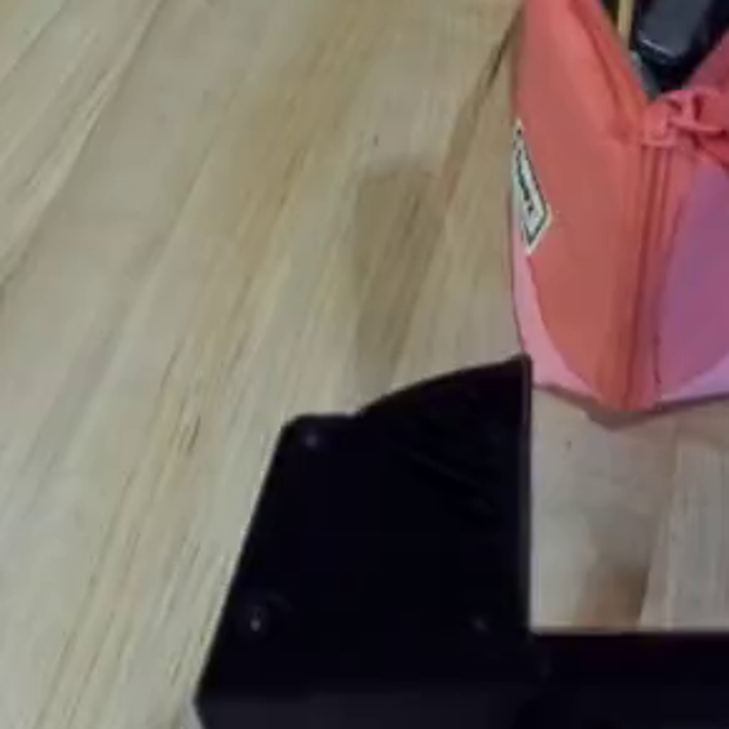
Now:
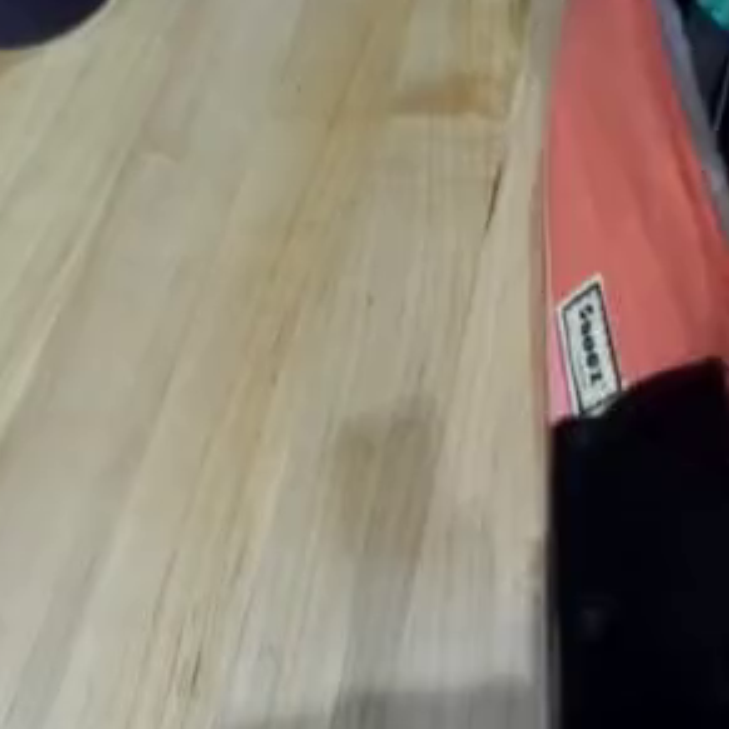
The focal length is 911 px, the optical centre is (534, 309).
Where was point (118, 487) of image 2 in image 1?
[137, 277]
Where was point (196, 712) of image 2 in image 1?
[193, 467]
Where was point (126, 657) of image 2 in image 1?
[134, 417]
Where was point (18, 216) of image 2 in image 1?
[61, 37]
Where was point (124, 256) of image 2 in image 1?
[155, 81]
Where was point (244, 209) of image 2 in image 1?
[268, 50]
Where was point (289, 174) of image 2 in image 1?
[312, 23]
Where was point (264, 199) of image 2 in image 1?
[287, 42]
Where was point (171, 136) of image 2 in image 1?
out of view
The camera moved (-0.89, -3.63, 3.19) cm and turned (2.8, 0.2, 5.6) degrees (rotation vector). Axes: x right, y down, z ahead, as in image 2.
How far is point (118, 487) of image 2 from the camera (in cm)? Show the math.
Same point in image 1: (137, 277)
Lens distortion: small
With the camera's turn undone = (137, 277) rotated by (-2.8, -0.2, -5.6) degrees = (134, 361)
Parallax in y = 361 - 487 = -126 px
Pixels from centre = 361 - 309 = 52 px
Depth = (focal length · move down - pixels from centre · move ahead) / parallax = (911 · (-3.63) - 52 · 3.19) / (-126) = (-3306.93 - 165.88) / (-126) = -3472.81 / (-126) = 27.6 cm
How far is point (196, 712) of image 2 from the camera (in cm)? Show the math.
Same point in image 1: (193, 467)
Lens distortion: small
With the camera's turn undone = (193, 467) rotated by (-2.8, -0.2, -5.6) degrees = (205, 547)
Parallax in y = 547 - 712 = -165 px
Pixels from centre = 547 - 309 = 238 px
Depth = (focal length · move down - pixels from centre · move ahead) / parallax = (911 · (-3.63) - 238 · 3.19) / (-165) = (-3306.93 - 759.22) / (-165) = -4066.15 / (-165) = 24.6 cm
